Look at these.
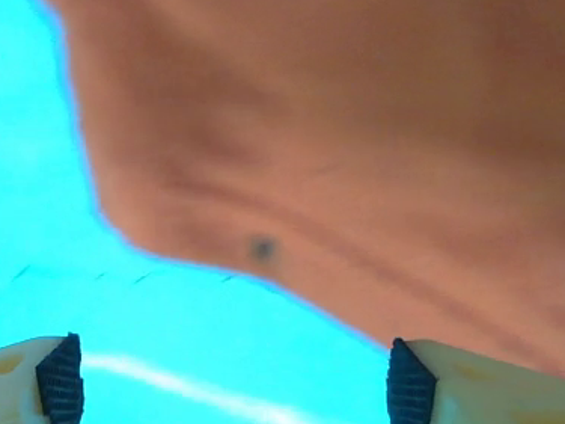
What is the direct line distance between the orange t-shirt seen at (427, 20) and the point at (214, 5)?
0.047 m

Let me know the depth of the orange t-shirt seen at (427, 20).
0.116 m

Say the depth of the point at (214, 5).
0.130 m

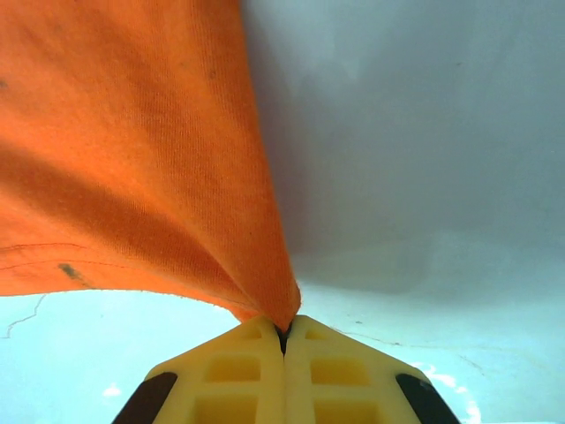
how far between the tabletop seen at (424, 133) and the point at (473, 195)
0.020 m

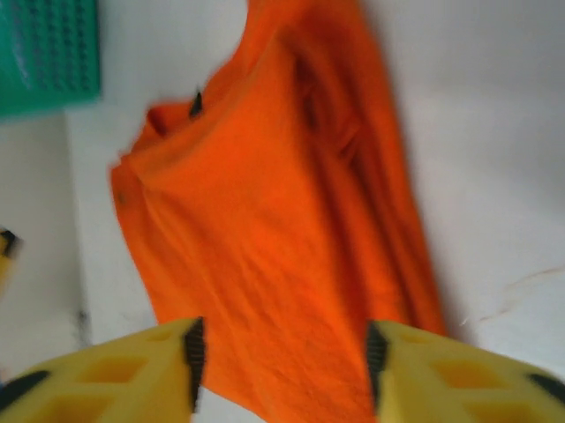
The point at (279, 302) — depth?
0.200 m

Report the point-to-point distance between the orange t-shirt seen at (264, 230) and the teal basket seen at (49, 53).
0.291 m

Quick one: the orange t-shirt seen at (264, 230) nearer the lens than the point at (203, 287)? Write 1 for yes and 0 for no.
1

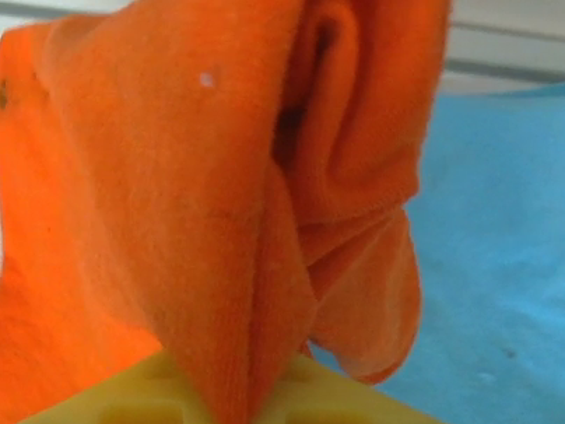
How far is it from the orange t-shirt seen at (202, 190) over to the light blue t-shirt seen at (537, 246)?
0.255 m

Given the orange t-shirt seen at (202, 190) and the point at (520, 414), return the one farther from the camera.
the point at (520, 414)

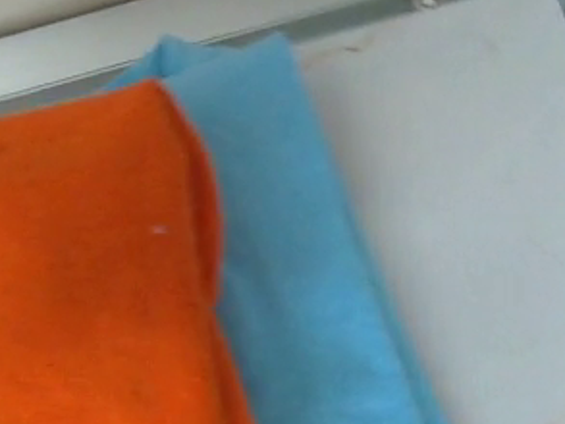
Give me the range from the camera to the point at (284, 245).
0.187 m

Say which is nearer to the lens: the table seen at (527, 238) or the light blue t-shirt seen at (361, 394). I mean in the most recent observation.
the light blue t-shirt

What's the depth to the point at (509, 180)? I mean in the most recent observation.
0.215 m

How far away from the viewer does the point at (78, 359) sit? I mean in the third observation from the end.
0.068 m

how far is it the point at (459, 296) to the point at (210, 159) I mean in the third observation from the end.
0.141 m

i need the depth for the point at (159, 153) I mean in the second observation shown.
0.091 m

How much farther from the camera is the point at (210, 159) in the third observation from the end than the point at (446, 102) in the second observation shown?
0.120 m

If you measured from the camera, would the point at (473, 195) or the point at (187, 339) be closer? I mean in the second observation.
the point at (473, 195)

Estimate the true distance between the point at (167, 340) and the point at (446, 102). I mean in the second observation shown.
0.126 m

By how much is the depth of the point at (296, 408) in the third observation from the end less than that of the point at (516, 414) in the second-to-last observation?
0.063 m

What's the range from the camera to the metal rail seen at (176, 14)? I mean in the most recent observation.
0.233 m

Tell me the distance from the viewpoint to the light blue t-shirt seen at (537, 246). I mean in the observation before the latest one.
0.284 m

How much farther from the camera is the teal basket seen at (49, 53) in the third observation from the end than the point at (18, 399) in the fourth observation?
0.083 m

